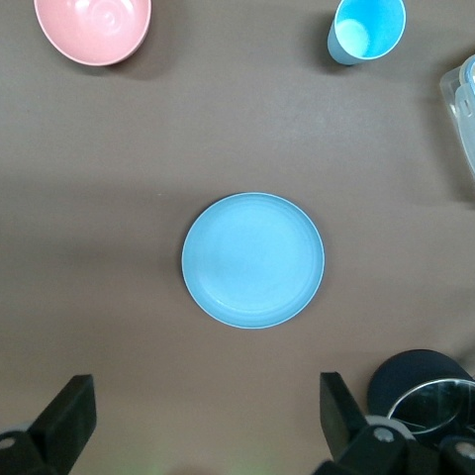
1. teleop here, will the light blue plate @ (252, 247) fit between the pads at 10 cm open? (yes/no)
No.
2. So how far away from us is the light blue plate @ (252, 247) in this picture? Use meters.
Roughly 0.551 m.
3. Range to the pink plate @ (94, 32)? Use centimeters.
Roughly 49.1 cm.
